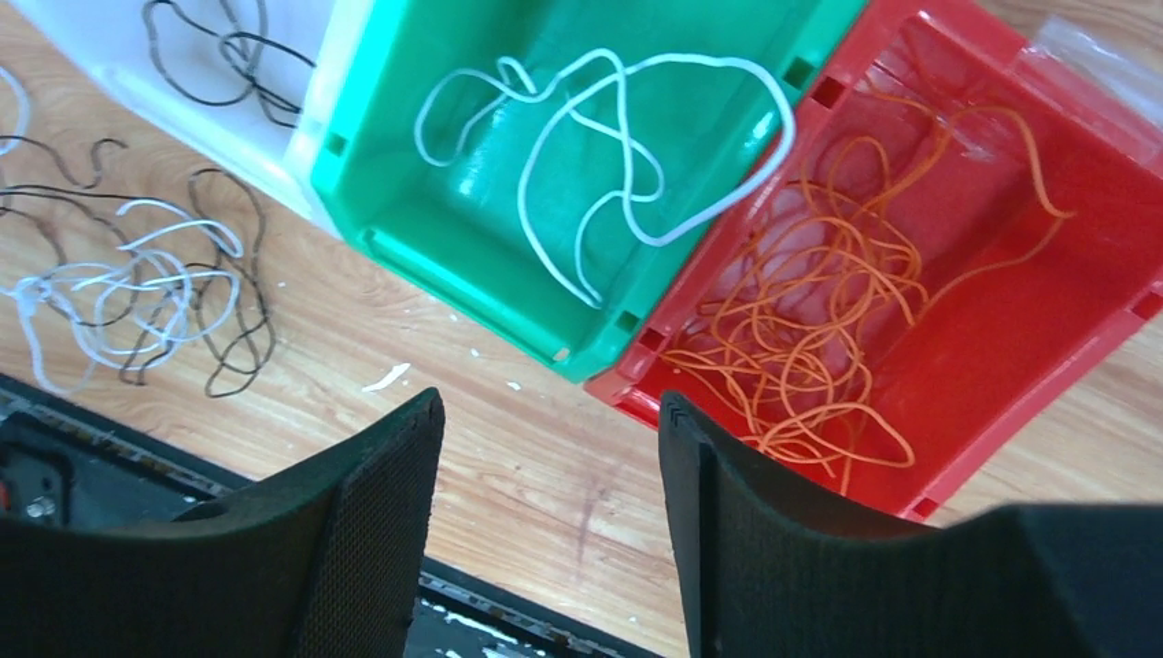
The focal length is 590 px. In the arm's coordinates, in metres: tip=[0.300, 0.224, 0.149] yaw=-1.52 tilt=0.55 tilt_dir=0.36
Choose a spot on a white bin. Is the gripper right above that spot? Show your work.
White bin: pixel (95, 28)
Where the gripper would land: (600, 306)
Error right in the image ≈ -0.191 m
Error up in the image ≈ 0.100 m
Image right, in the arm's axes = (cos(yaw), sin(yaw)) = (cos(-1.52), sin(-1.52)) = (0.051, -0.999)
Image up, in the arm's axes = (-sin(yaw), cos(yaw)) = (0.999, 0.051)
Move = error right × image right + error up × image up = -0.191 × (0.051, -0.999) + 0.100 × (0.999, 0.051) = (0.090, 0.196) m
Goal = tip + move = (0.300, 0.224) + (0.090, 0.196) = (0.390, 0.420) m
Distance to move = √(0.090² + 0.196²) = 0.216 m
Lined up (within 0.02 m)? 0.216 ≥ 0.02, so no
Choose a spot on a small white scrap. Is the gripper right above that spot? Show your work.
Small white scrap: pixel (398, 370)
Where the gripper would land: (600, 306)
Error right in the image ≈ -0.117 m
Error up in the image ≈ -0.061 m
Image right, in the arm's axes = (cos(yaw), sin(yaw)) = (cos(-1.52), sin(-1.52)) = (0.051, -0.999)
Image up, in the arm's axes = (-sin(yaw), cos(yaw)) = (0.999, 0.051)
Move = error right × image right + error up × image up = -0.117 × (0.051, -0.999) + (-0.061) × (0.999, 0.051) = (-0.067, 0.114) m
Goal = tip + move = (0.300, 0.224) + (-0.067, 0.114) = (0.233, 0.338) m
Distance to move = √((-0.067)² + 0.114²) = 0.132 m
Lined up (within 0.02 m)? 0.132 ≥ 0.02, so no
